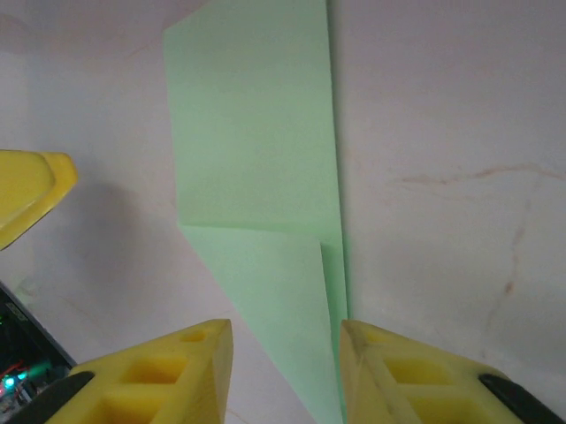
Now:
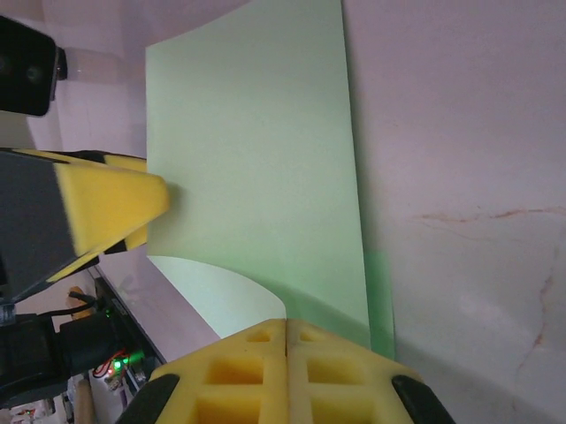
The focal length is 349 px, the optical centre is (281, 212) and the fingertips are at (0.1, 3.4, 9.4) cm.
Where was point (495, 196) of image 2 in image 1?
[475, 157]
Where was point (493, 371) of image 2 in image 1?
[465, 325]
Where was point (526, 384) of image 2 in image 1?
[495, 332]
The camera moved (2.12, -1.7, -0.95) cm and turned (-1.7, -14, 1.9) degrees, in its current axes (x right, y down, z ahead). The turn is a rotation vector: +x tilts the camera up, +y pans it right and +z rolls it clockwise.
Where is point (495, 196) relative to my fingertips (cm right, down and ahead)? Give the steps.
Match in image 1: (475, 157)
Lens distortion: small
Corrected for the turn = (475, 157) rotated by (1.7, 14, -1.9) degrees = (606, 125)
Shift in x = 606 − 495 = 111 px
Pixels from centre = 606 − 281 = 325 px
Depth = (focal length × move right − pixels from centre × move ahead) ÷ shift = (349 × 2.12 − 325 × (-0.95)) ÷ 111 = (739.88 − (-308.75)) ÷ 111 = 1048.63 ÷ 111 = 9.4 cm
Right of the camera = (x − centre x) × depth ÷ focal length = (495 − 281) × 9.4 ÷ 349 = 5.8 cm
Down from the camera = (y − centre y) × depth ÷ focal length = (196 − 212) × 9.4 ÷ 349 = -0.4 cm
Offset = (right, down, depth) − fingertips = (5.8, -0.4, 9.4) − (0.1, 3.4, 9.4) = (5.7, -3.8, 0.0) cm
Would the fingertips close on that exact spot? no
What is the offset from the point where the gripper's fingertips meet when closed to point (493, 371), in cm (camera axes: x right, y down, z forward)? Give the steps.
Match in image 1: (465, 325)
Lens distortion: small
Corrected for the turn = (465, 325) rotated by (1.7, 14, -1.9) degrees = (595, 325)
Shift in x = 595 − 493 = 102 px
Pixels from centre = 595 − 281 = 314 px
Depth = (focal length × move right − pixels from centre × move ahead) ÷ shift = (349 × 2.12 − 314 × (-0.95)) ÷ 102 = (739.88 − (-298.3)) ÷ 102 = 1038.18 ÷ 102 = 10.2 cm
Right of the camera = (x − centre x) × depth ÷ focal length = (493 − 281) × 10.2 ÷ 349 = 6.2 cm
Down from the camera = (y − centre y) × depth ÷ focal length = (371 − 212) × 10.2 ÷ 349 = 4.6 cm
Offset = (right, down, depth) − fingertips = (6.2, 4.6, 10.2) − (0.1, 3.4, 9.4) = (6.1, 1.2, 0.8) cm
Would the fingertips close on that exact spot? no
